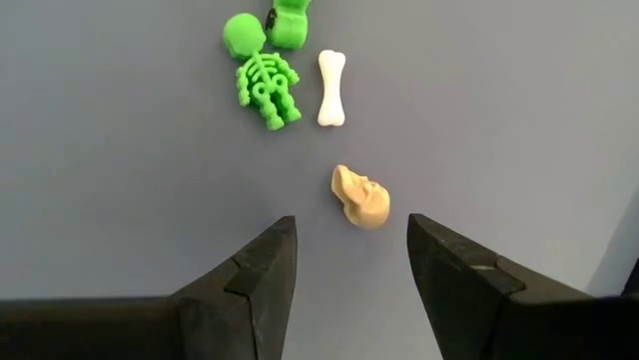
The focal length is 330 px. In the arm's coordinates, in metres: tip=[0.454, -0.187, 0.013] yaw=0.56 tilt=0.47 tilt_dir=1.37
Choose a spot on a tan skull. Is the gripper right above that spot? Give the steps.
Tan skull: pixel (360, 196)
Going straight down, the gripper lands at: (336, 230)
Error right in the picture ≈ 0.004 m
Error up in the picture ≈ 0.013 m
Picture right, in the arm's axes = (cos(yaw), sin(yaw)) = (cos(0.56), sin(0.56)) = (0.847, 0.531)
Picture up, in the arm's axes = (-sin(yaw), cos(yaw)) = (-0.531, 0.847)
Move = error right * picture right + error up * picture up = 0.004 * (0.847, 0.531) + 0.013 * (-0.531, 0.847) = (-0.004, 0.013) m
Target = tip + move = (0.454, -0.187) + (-0.004, 0.013) = (0.450, -0.174) m
Length of the move = sqrt((-0.004)^2 + 0.013^2) = 0.014 m
Lined up (within 0.02 m)? 0.014 < 0.02, so yes
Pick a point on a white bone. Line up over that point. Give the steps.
White bone: pixel (331, 87)
Going straight down, the gripper lands at: (336, 230)
Error right in the picture ≈ -0.006 m
Error up in the picture ≈ 0.050 m
Picture right, in the arm's axes = (cos(yaw), sin(yaw)) = (cos(0.56), sin(0.56)) = (0.847, 0.531)
Picture up, in the arm's axes = (-sin(yaw), cos(yaw)) = (-0.531, 0.847)
Move = error right * picture right + error up * picture up = -0.006 * (0.847, 0.531) + 0.050 * (-0.531, 0.847) = (-0.032, 0.039) m
Target = tip + move = (0.454, -0.187) + (-0.032, 0.039) = (0.422, -0.148) m
Length of the move = sqrt((-0.032)^2 + 0.039^2) = 0.050 m
Lined up before moving (within 0.02 m)? 0.050 >= 0.02, so no
